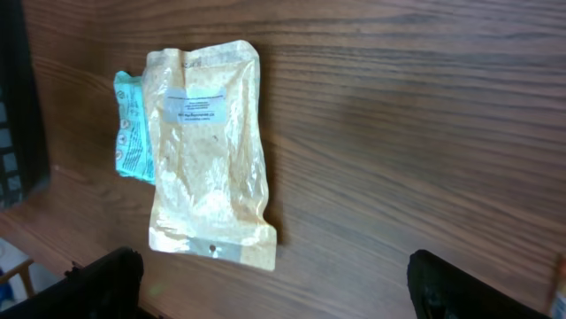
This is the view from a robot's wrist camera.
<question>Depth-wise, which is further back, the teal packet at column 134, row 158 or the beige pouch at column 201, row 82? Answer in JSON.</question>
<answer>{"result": "teal packet"}</answer>
